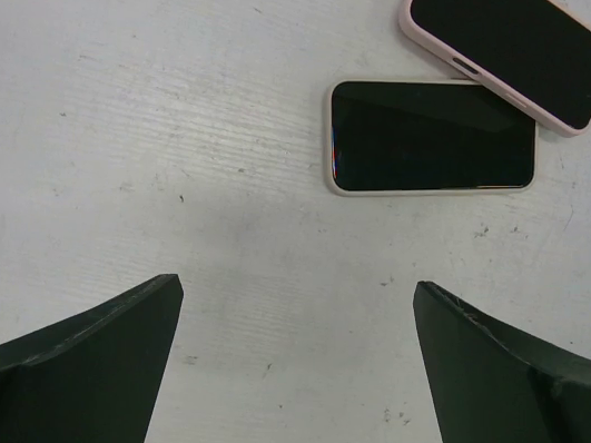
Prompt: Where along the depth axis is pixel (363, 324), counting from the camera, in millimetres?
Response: Looks like 301 mm.

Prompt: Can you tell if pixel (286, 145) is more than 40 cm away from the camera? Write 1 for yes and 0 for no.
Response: 0

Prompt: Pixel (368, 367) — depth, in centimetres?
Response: About 30.5 cm.

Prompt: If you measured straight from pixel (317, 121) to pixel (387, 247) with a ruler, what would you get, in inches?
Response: About 3.8 in apart.

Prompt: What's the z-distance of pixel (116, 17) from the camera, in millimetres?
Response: It's 263 mm away.

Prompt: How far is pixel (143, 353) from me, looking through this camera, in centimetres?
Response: It's roughly 12.0 cm from the lens.

